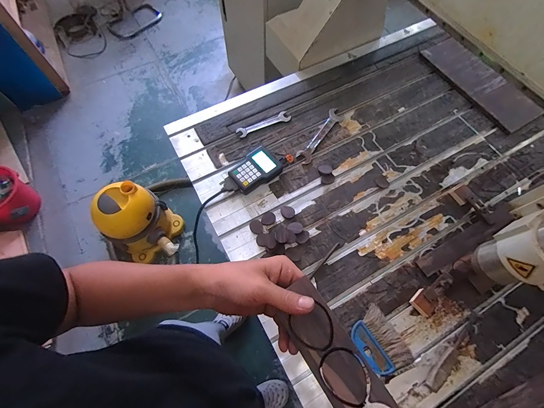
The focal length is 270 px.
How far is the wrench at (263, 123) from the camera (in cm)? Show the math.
Edges: (236, 134), (290, 114)
Actual span across the view ≈ 19.4 cm
Apparent span = √((290 - 236)² + (134 - 114)²) = 58 px
Depth = focal length · actual span / apparent span = 270 · 19.4 / 58 = 90.3 cm
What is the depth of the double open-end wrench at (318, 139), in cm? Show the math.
Edges: (335, 108), (296, 159)
Actual span across the view ≈ 21.3 cm
Apparent span = √((335 - 296)² + (159 - 108)²) = 64 px
Depth = focal length · actual span / apparent span = 270 · 21.3 / 64 = 89.9 cm
